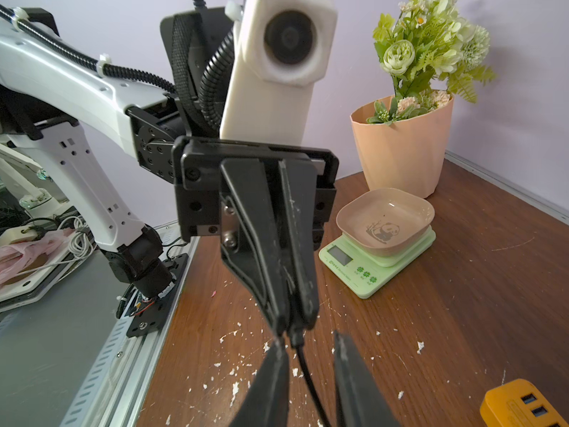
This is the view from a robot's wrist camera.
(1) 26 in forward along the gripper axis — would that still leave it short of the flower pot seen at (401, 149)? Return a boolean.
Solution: false
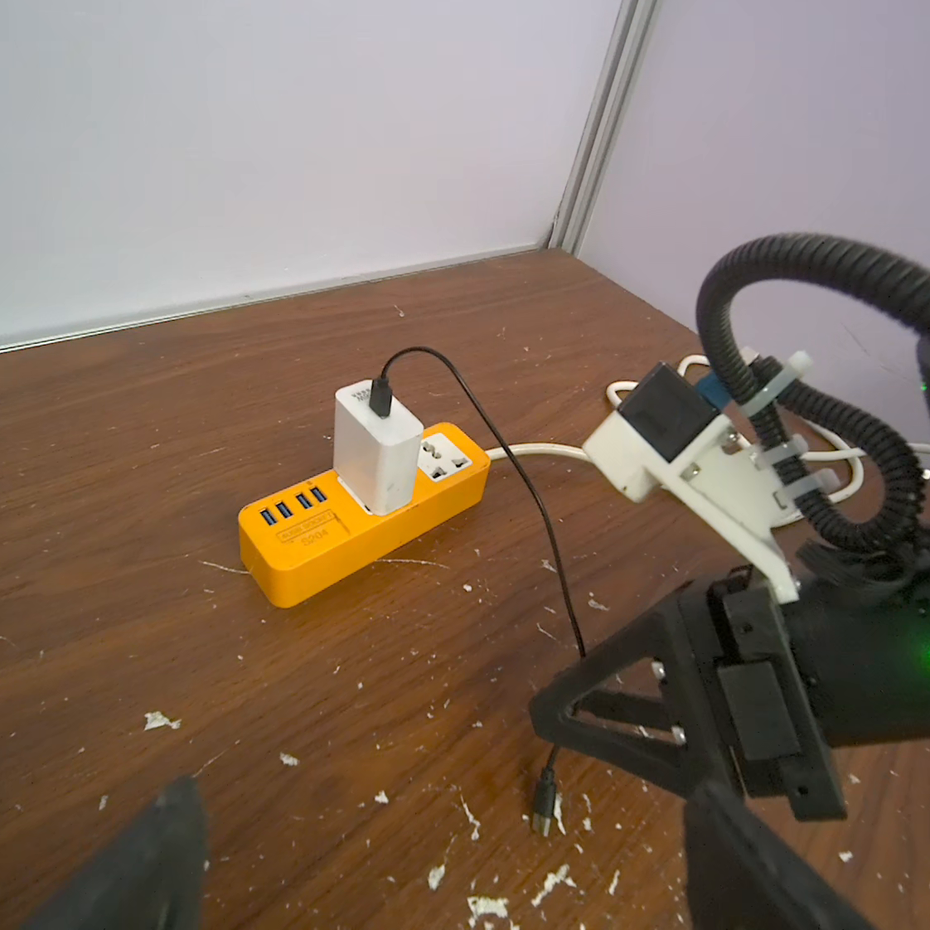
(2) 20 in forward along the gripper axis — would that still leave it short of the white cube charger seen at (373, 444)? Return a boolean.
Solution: false
